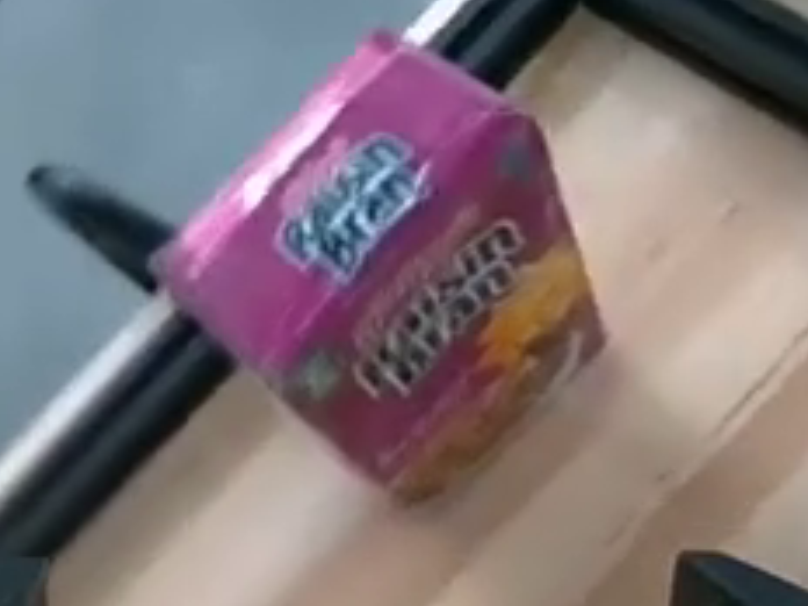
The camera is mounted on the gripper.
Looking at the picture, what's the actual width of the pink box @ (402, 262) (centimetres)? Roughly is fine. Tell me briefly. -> Probably around 7 centimetres.
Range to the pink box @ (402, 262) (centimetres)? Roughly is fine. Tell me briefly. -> 22 centimetres.
